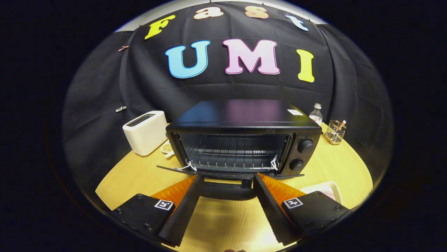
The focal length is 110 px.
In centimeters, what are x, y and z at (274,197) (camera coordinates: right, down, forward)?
(4.3, 7.0, 8.1)

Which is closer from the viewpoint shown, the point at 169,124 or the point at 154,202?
the point at 154,202

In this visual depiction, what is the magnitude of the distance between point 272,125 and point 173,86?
2.494ft

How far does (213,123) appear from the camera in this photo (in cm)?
22.0

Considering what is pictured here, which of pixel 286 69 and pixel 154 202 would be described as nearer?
pixel 154 202

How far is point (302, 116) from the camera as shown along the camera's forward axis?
0.226m

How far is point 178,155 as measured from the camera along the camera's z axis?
0.860 feet

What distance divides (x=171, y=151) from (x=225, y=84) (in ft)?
1.812

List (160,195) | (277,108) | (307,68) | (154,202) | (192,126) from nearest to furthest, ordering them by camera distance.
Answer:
(154,202)
(160,195)
(192,126)
(277,108)
(307,68)

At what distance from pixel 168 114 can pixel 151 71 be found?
43.3 cm

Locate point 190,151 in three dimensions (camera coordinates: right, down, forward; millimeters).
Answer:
(-101, 69, 309)

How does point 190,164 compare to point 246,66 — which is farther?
point 246,66

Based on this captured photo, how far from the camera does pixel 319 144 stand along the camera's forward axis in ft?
1.291

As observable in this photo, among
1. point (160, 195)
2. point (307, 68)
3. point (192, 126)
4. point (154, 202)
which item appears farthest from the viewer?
point (307, 68)

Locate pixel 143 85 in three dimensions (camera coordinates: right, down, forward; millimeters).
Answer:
(-661, -410, 661)

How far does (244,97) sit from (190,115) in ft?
1.750

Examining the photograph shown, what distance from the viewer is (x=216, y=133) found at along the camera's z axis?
0.209 metres

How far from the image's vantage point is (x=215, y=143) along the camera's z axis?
380 millimetres

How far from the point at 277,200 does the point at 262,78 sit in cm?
76.1

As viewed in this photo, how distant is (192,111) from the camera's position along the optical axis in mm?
298

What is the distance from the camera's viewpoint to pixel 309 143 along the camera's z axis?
0.191 m

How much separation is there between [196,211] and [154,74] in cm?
94.9

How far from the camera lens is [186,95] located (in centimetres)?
72.3
